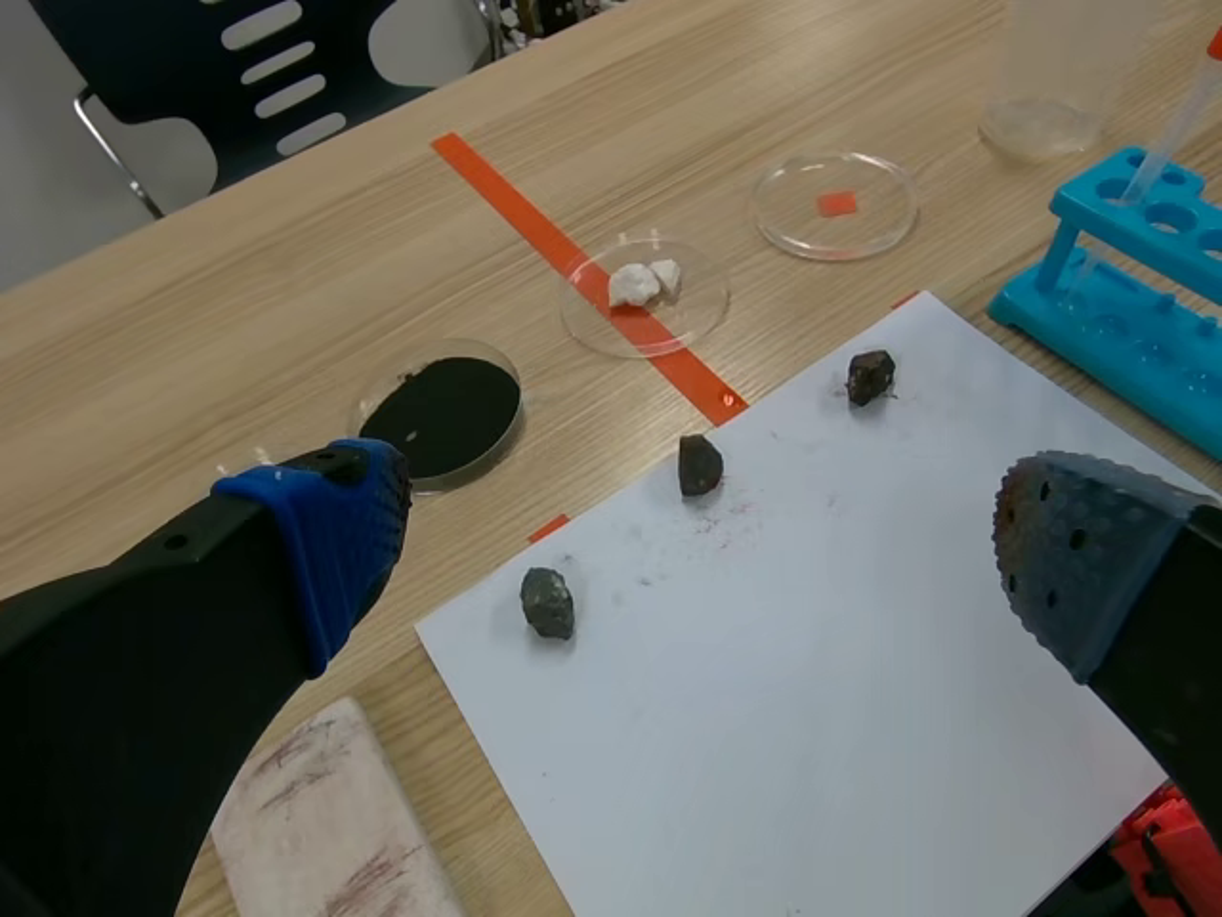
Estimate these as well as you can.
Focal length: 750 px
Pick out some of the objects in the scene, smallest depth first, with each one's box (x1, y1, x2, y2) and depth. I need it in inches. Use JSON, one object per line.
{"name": "white paper sheet", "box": [418, 294, 1203, 917], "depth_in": 11.0}
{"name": "dark rock", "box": [519, 567, 575, 640], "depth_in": 11.4}
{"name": "dark rock", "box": [678, 436, 724, 497], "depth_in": 12.6}
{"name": "blue test tube rack", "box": [989, 147, 1222, 458], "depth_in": 12.7}
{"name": "dark rock", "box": [846, 350, 895, 407], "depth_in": 13.2}
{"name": "orange tape strip", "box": [432, 134, 748, 426], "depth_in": 14.2}
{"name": "black powder", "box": [361, 357, 521, 480], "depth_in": 14.7}
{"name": "petri dish", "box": [348, 338, 525, 493], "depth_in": 14.8}
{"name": "petri dish", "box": [559, 233, 729, 359], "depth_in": 15.5}
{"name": "white rock", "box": [609, 264, 661, 306], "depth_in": 15.6}
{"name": "white rock", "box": [649, 260, 682, 296], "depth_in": 15.7}
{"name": "clear plastic cup", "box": [980, 0, 1157, 159], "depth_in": 15.7}
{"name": "petri dish", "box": [750, 153, 918, 262], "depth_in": 16.9}
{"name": "black chair", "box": [31, 0, 428, 218], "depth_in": 37.1}

